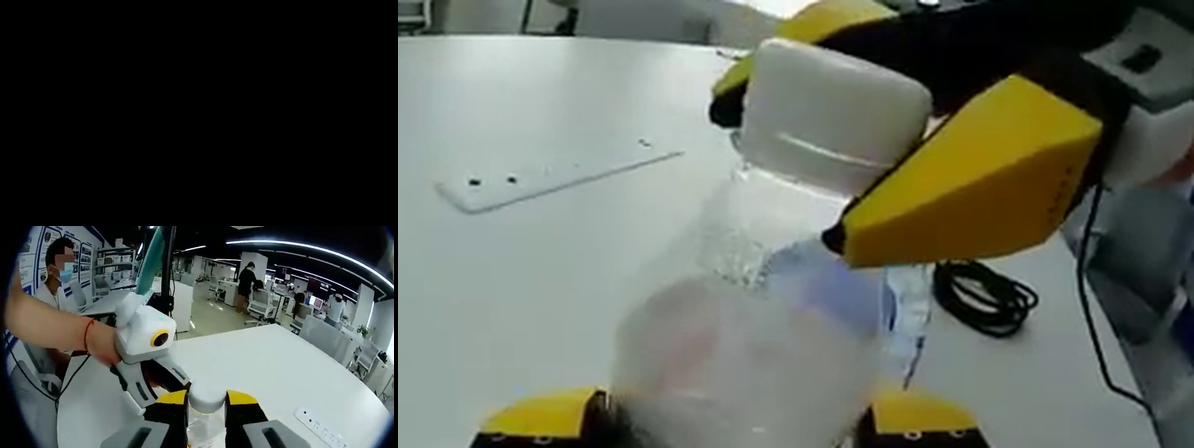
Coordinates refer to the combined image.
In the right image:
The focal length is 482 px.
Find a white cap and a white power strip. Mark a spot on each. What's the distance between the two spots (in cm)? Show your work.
White cap: at (836, 110), depth ≈ 7.2 cm
White power strip: at (557, 177), depth ≈ 40.2 cm
Difference in the image plane ≈ 16.7 cm
Depth difference = 40.2 - 7.2 = 33.0 cm
Total distance = sqrt(difference in the image plane^2 + depth difference^2) = sqrt(16.7^2 + 33.0^2) = 37.0 cm
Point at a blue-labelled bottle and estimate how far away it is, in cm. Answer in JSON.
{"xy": [904, 288], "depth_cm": 36.4}
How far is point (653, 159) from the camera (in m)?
0.511
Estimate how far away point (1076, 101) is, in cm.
6.7
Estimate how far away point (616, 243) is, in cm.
33.7
